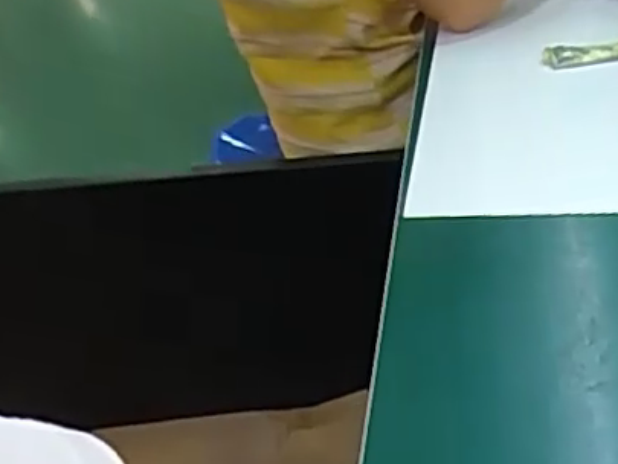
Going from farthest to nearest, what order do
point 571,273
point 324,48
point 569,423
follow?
point 324,48
point 571,273
point 569,423

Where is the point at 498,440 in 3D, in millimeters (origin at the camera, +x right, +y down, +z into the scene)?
(91, 100, 408)

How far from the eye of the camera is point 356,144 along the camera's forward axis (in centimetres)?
87.1

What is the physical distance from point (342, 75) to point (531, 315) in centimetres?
44.1

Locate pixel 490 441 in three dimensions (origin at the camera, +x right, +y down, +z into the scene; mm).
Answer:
(87, 100, 409)

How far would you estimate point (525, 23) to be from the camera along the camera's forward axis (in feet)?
2.554

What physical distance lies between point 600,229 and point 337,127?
0.389 m

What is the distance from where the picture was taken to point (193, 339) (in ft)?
3.080

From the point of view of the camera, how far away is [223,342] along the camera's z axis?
93.3 cm

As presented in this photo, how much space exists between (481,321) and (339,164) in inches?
13.78

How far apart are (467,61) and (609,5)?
7.01 inches

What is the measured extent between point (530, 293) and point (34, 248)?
55.3cm

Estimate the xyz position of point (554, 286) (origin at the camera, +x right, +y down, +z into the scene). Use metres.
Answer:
(0.141, 0.031, 0.483)

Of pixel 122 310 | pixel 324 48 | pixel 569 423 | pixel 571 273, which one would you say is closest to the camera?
pixel 569 423

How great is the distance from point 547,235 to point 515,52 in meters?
0.248

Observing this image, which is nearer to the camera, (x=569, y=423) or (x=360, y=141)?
(x=569, y=423)

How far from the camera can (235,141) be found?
1144 millimetres

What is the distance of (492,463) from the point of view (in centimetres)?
39.7

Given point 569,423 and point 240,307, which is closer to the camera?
point 569,423

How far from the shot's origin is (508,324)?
1.535ft

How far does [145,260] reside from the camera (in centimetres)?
88.9

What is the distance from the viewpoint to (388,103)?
854 mm

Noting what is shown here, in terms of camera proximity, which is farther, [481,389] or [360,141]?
[360,141]
